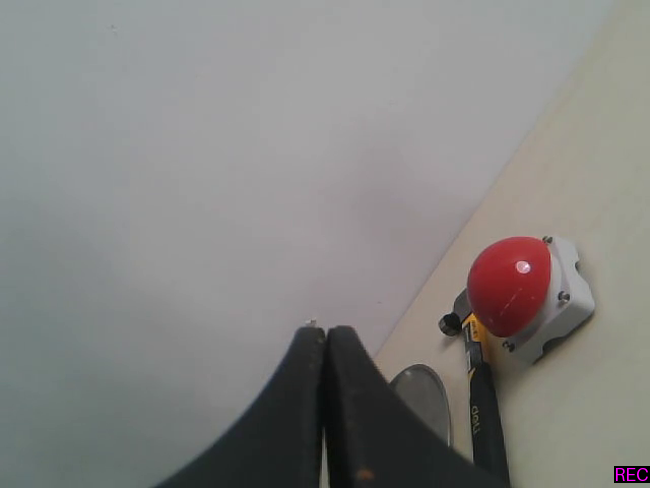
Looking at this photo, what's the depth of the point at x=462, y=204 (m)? 0.678 metres
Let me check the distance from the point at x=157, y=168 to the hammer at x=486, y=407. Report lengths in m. 0.470 metres
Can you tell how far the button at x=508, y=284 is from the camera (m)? 0.412 metres
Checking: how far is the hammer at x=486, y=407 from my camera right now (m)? 0.442 metres
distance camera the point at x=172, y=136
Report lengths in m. 0.623 metres
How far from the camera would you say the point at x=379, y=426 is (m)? 0.076 metres
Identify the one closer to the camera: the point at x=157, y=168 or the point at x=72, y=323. the point at x=157, y=168
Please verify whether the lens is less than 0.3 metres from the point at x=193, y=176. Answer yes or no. no
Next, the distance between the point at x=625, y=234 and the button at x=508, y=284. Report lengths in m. 0.095 metres
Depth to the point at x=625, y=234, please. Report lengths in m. 0.395 metres
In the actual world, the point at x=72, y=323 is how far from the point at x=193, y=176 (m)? 0.321 metres
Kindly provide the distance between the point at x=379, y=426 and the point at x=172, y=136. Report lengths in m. 0.598 metres
